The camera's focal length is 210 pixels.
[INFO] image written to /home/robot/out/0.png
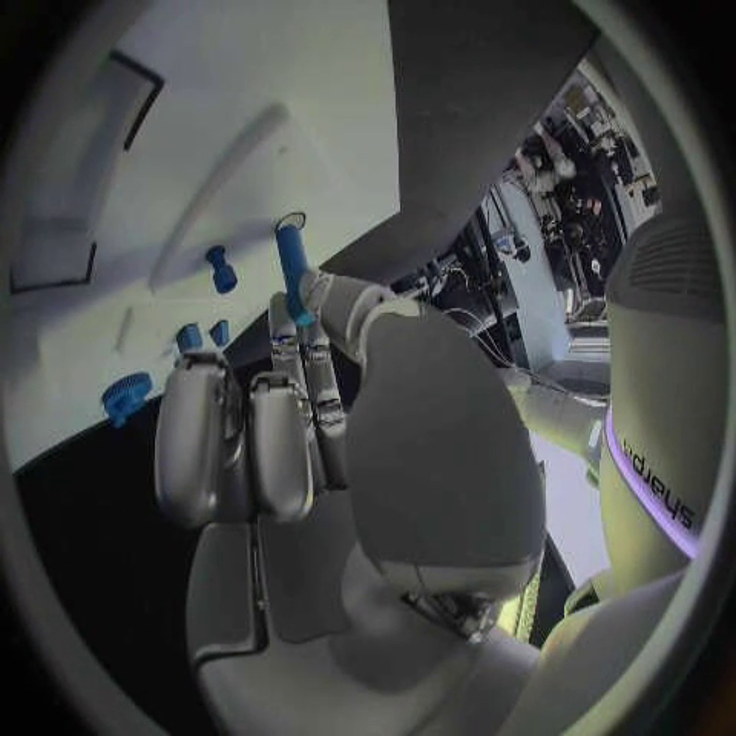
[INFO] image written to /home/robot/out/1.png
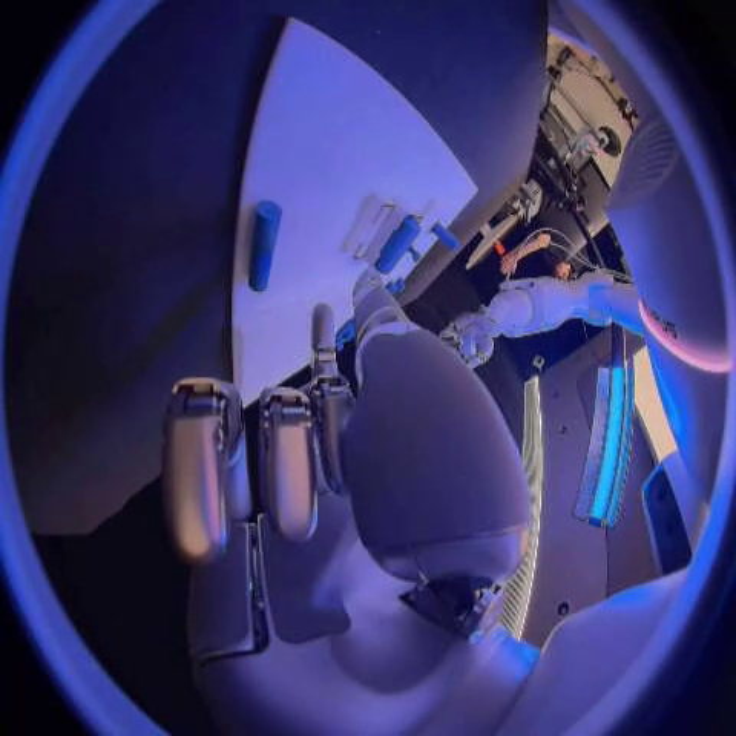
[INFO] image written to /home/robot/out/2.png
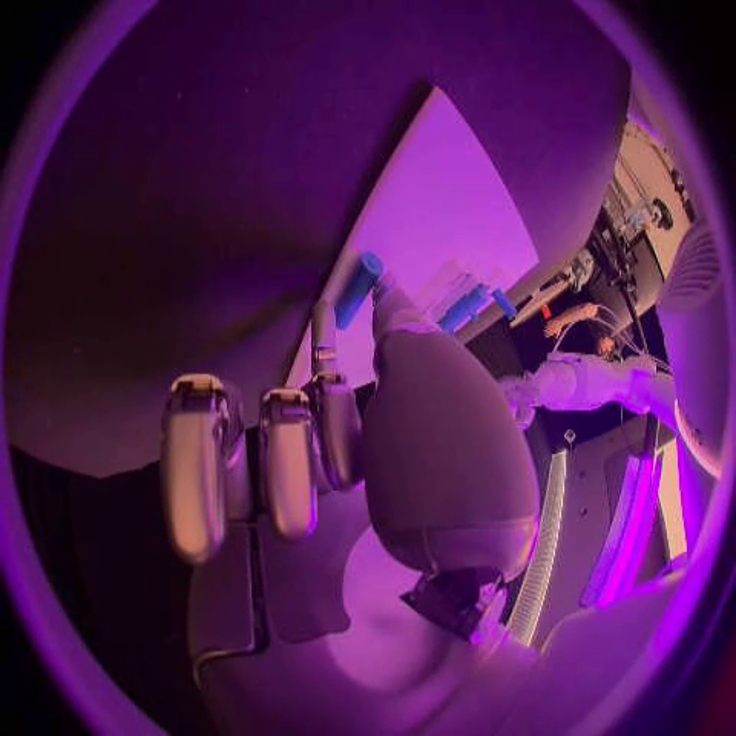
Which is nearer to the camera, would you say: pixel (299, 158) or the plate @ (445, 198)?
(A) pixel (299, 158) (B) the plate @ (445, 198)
A

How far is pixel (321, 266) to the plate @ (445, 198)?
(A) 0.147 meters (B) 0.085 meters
B

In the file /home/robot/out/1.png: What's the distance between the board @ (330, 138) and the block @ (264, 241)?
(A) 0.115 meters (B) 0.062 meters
B

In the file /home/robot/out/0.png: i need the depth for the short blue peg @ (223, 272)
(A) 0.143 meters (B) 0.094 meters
B

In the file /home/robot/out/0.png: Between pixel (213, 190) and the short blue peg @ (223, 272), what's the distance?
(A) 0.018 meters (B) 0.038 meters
B

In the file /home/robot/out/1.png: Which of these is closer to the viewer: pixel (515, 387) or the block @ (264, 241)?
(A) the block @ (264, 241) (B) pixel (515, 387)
A

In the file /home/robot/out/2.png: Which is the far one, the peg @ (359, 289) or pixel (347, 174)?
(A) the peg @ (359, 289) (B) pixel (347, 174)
A

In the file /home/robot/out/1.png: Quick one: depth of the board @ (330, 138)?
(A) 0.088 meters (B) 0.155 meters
A

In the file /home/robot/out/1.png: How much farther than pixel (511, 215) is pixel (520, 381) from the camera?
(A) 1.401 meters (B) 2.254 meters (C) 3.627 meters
A

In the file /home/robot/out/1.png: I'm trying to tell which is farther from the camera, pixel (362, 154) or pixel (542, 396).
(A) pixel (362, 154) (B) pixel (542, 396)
B

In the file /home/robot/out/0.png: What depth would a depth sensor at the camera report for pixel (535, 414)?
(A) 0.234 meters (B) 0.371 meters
B

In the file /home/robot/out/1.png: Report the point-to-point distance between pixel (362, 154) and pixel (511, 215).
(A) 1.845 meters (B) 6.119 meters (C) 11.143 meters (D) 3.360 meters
A

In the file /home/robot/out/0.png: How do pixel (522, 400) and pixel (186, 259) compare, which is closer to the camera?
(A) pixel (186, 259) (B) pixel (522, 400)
A

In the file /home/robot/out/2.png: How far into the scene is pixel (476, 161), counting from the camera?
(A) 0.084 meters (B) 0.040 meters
A

